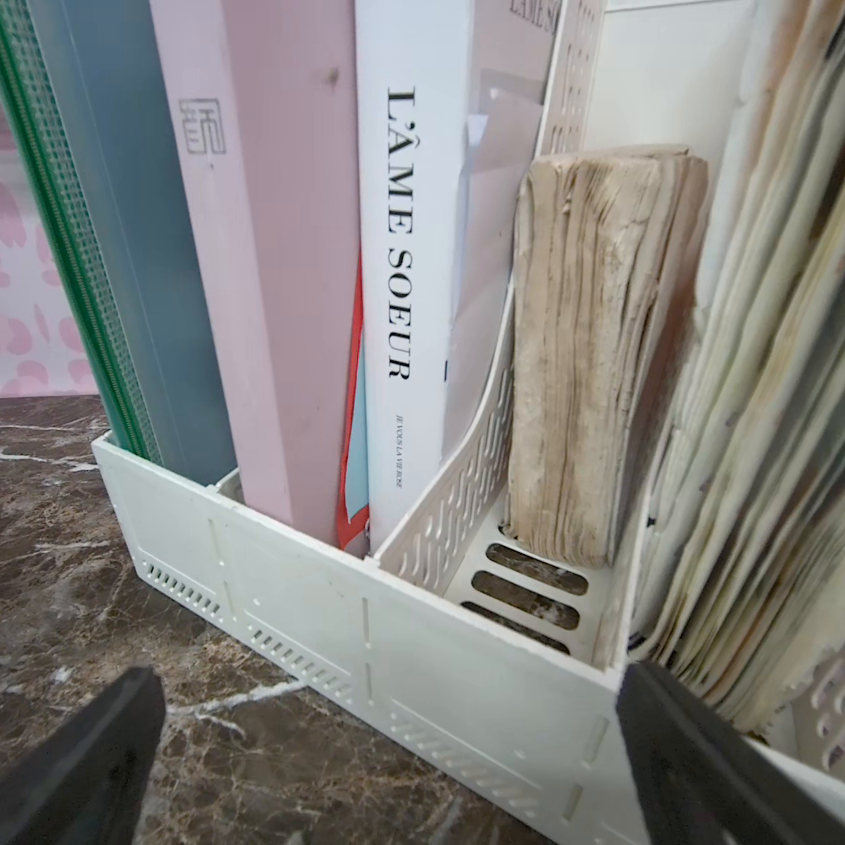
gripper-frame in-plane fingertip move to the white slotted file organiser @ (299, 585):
3 cm left, 5 cm down
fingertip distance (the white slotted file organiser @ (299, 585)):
10 cm
